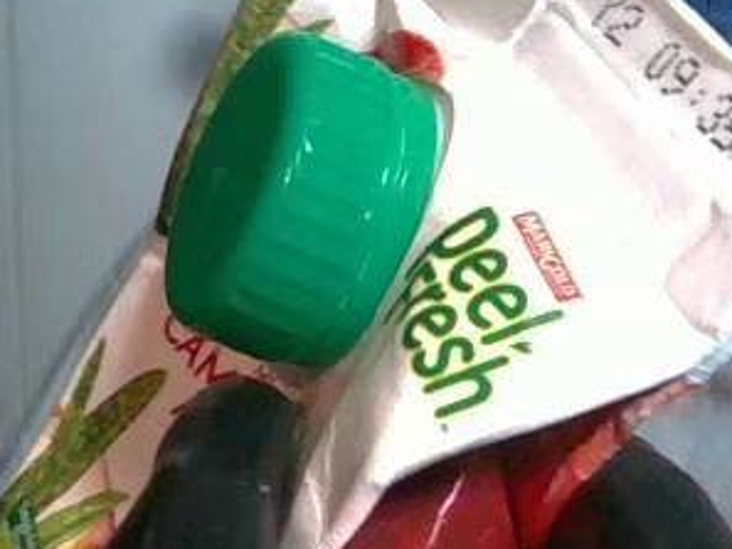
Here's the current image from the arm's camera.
distance from camera to the green screw cap seen at (301,195) (centimeters):
8.6
the food pouch seen at (516,328) observed depth (centimeters):
7.7
pixel (80,537) camera depth (centimeters):
11.4
camera-to-pixel (282,254) distance (centimeters):
8.7
the green screw cap seen at (301,195) / the food pouch seen at (516,328) distance (centimeters):
2.2
depth of pixel (617,129) (centimeters):
8.9
pixel (447,151) depth from viewpoint (centimeters):
9.3
